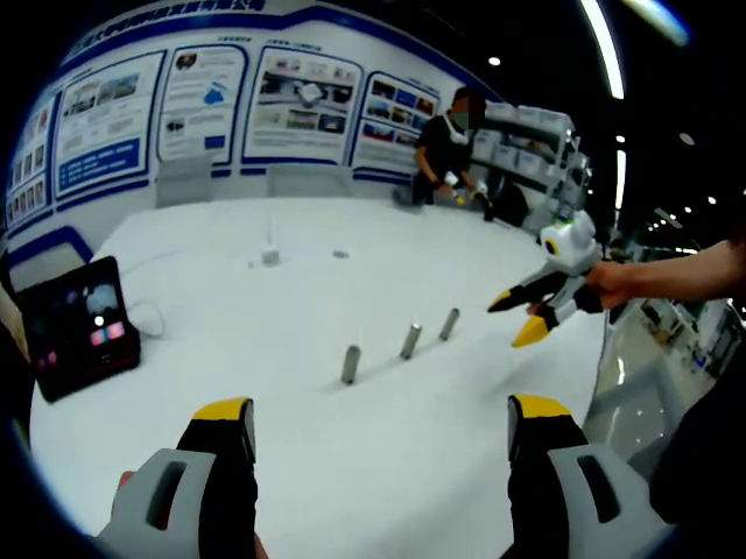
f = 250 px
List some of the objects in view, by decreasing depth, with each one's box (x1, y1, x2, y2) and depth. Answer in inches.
- metal shelving rack: [472, 104, 592, 233], 104.3 in
- white storage box: [472, 130, 502, 162], 90.5 in
- white storage box: [492, 144, 518, 170], 85.8 in
- wall poster: [351, 72, 438, 175], 80.3 in
- white storage box: [485, 102, 516, 121], 77.7 in
- white storage box: [518, 150, 548, 178], 76.9 in
- white storage box: [518, 106, 542, 128], 68.3 in
- wall poster: [244, 48, 363, 163], 62.3 in
- white storage box: [540, 109, 575, 134], 58.9 in
- white chair: [156, 155, 212, 208], 48.8 in
- white chair: [267, 163, 353, 198], 37.5 in
- silver metal cylinder: [439, 309, 460, 341], 14.1 in
- silver metal cylinder: [400, 324, 422, 360], 12.1 in
- silver metal cylinder: [342, 345, 361, 384], 9.9 in

